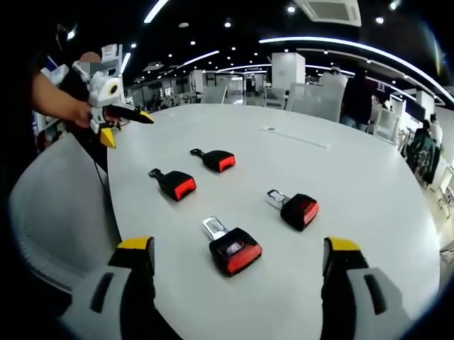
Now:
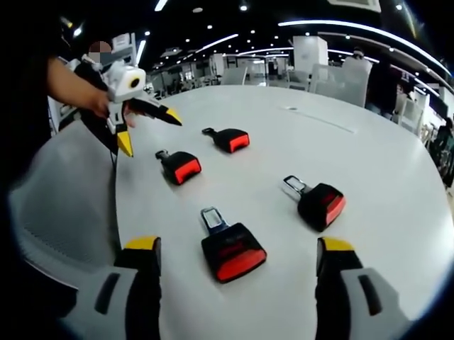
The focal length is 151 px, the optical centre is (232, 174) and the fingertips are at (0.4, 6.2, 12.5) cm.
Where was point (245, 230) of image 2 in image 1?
[243, 233]
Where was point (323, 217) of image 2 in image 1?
[302, 218]
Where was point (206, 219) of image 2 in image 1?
[208, 226]
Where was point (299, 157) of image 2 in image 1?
[278, 174]
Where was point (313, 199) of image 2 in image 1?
[292, 206]
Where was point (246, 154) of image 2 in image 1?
[233, 173]
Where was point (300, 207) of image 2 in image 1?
[282, 213]
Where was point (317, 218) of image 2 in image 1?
[297, 221]
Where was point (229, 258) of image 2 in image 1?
[235, 254]
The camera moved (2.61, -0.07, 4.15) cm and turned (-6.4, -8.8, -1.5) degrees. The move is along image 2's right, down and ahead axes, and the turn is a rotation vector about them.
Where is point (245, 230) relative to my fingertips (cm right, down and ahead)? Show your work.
Same point in image 1: (243, 233)
Lens distortion: small
Corrected for the turn = (243, 233) rotated by (6.4, 8.8, 1.5) degrees = (265, 216)
Parallax in x = 265 - 245 = 20 px
Pixels from centre = 265 - 232 = 33 px
Depth = (focal length * move right - pixels from centre * move ahead) / parallax = (151 * 2.61 - 33 * 4.15) / 20 = (394.11 - 136.95) / 20 = 257.16 / 20 = 12.9 cm
Right of the camera ~ 1.1 cm
Down from the camera ~ 5.0 cm
From the fingertips = (right, down, depth) - fingertips = (1.1, 5.0, 12.9) - (0.4, 6.2, 12.5) = (0.7, -1.2, 0.4) cm
Between the fingers? maybe
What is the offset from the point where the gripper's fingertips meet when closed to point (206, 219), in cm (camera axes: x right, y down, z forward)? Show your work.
Same point in image 1: (208, 226)
Lens distortion: small
Corrected for the turn = (208, 226) rotated by (6.4, 8.8, 1.5) degrees = (231, 207)
Parallax in x = 231 - 206 = 25 px
Pixels from centre = 231 - 232 = -1 px
Depth = (focal length * move right - pixels from centre * move ahead) / parallax = (151 * 2.61 - (-1) * 4.15) / 25 = (394.11 - (-4.15)) / 25 = 398.26 / 25 = 15.9 cm
Right of the camera ~ -2.8 cm
Down from the camera ~ 4.9 cm
From the fingertips = (right, down, depth) - fingertips = (-2.8, 4.9, 15.9) - (0.4, 6.2, 12.5) = (-3.2, -1.3, 3.4) cm
Between the fingers? no
